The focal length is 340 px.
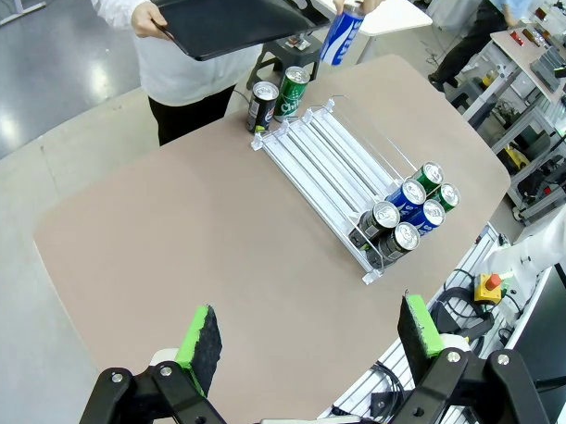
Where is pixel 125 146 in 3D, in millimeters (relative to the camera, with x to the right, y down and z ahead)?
(-830, -345, 1616)

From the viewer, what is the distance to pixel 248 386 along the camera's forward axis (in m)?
0.505

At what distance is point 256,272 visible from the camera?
59.5 cm

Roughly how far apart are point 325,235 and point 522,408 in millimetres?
592

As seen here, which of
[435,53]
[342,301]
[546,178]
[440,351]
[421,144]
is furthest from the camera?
[435,53]

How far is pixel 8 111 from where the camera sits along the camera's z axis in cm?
150.7

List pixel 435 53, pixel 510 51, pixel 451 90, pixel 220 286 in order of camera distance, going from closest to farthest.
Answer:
1. pixel 220 286
2. pixel 510 51
3. pixel 451 90
4. pixel 435 53

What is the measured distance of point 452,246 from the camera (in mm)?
733

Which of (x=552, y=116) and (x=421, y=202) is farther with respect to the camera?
(x=552, y=116)

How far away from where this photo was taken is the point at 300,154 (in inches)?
28.49

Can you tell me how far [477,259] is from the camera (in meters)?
0.930

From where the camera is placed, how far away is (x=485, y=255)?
3.097ft

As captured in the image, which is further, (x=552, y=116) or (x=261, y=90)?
(x=552, y=116)

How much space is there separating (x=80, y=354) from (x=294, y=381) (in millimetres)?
1119

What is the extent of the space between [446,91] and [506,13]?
3.257 ft

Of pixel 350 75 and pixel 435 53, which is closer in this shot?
pixel 350 75

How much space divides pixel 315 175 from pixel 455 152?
479mm

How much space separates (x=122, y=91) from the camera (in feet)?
5.799

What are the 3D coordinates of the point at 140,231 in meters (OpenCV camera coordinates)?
(-0.258, 0.036, 0.570)

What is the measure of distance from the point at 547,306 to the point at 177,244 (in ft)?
3.711

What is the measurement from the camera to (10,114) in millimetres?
1505

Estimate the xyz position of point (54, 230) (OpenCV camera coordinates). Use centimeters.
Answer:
(-42.8, 3.3, 52.6)

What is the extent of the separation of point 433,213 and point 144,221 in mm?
530
